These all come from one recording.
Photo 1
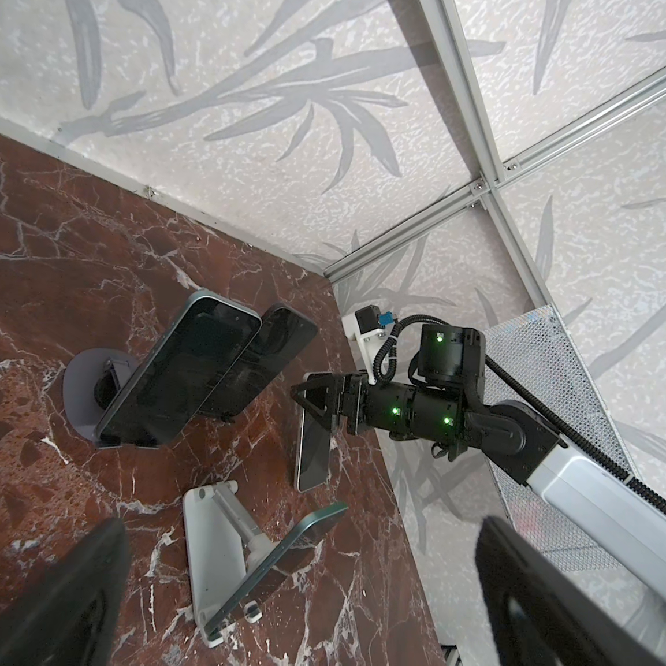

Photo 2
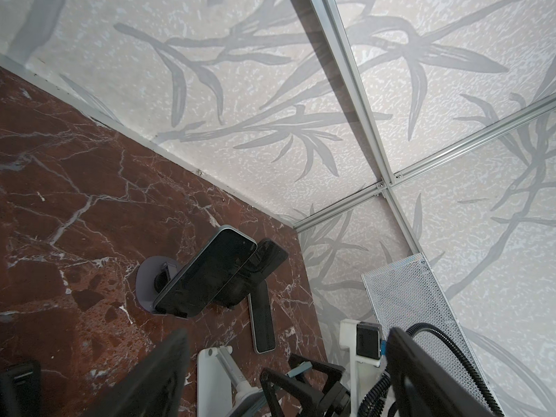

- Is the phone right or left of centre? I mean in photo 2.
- left
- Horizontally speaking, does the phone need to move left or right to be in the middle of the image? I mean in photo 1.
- right
